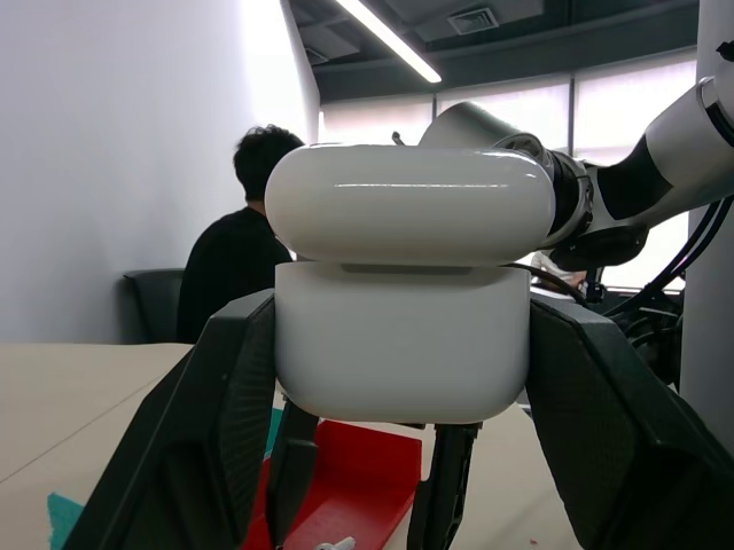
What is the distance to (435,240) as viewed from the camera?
0.255 ft

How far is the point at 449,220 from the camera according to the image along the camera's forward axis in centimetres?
7.6

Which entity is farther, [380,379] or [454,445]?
[454,445]

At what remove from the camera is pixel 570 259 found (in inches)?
13.69

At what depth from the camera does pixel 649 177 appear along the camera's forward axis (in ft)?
0.995

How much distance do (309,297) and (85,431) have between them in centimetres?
48.5

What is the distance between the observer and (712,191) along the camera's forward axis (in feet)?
0.958

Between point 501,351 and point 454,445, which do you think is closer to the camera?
point 501,351

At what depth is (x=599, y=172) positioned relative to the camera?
32.6 centimetres

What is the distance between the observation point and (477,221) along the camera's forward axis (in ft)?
0.249

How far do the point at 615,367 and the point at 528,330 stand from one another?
0.023m

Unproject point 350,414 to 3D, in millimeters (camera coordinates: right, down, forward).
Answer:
(-3, 27, 88)

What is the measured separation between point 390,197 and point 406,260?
1.2 centimetres

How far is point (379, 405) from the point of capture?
86mm

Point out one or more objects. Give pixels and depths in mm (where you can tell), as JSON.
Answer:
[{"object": "person", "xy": [234, 269]}, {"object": "white case", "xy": [401, 331], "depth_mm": 86}]

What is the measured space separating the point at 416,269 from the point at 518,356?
2.5 centimetres

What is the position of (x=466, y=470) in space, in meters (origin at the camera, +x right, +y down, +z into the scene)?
(0.034, 0.065, 0.153)
